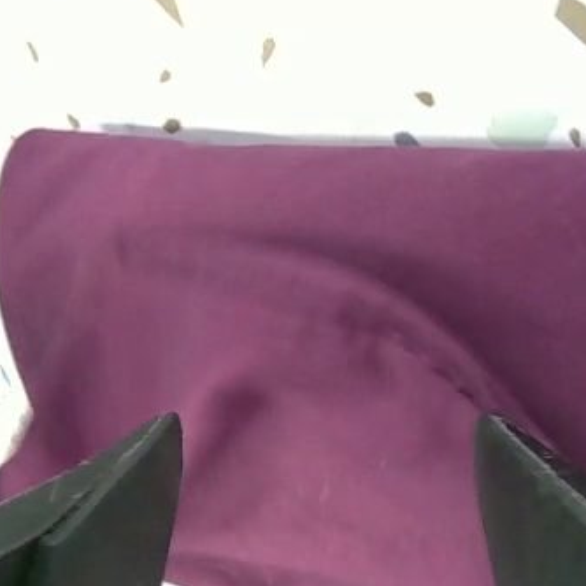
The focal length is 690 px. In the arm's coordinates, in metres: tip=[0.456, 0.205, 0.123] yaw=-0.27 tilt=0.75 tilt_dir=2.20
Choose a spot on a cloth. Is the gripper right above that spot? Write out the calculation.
Cloth: pixel (328, 306)
Spot straight below the gripper: (443, 347)
Gap right in the picture: about -0.037 m
Gap up in the picture: about 0.003 m
Picture right, in the arm's axes = (cos(yaw), sin(yaw)) = (cos(-0.27), sin(-0.27)) = (0.964, -0.267)
Picture up, in the arm's axes = (-sin(yaw), cos(yaw)) = (0.267, 0.964)
Move = gap right * picture right + gap up * picture up = -0.037 * (0.964, -0.267) + 0.003 * (0.267, 0.964) = (-0.035, 0.013) m
Goal = tip + move = (0.456, 0.205) + (-0.035, 0.013) = (0.421, 0.218) m
Length of the move = sqrt((-0.035)^2 + 0.013^2) = 0.037 m
Lined up (within 0.02 m)? 0.037 >= 0.02, so no
